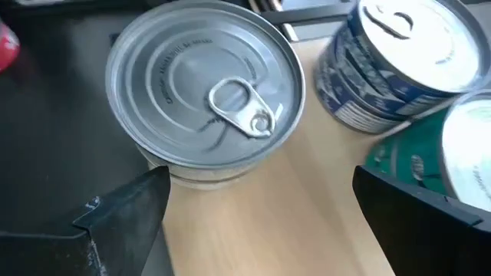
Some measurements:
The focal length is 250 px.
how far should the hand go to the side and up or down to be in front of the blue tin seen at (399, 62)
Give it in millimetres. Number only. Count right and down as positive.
[+72, -47]
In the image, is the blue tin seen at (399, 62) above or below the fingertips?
above
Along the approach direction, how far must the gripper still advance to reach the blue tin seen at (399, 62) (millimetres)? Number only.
42
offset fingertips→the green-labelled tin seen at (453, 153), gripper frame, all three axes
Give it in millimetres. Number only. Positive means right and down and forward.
[+88, -7, +12]
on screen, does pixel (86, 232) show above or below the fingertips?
below
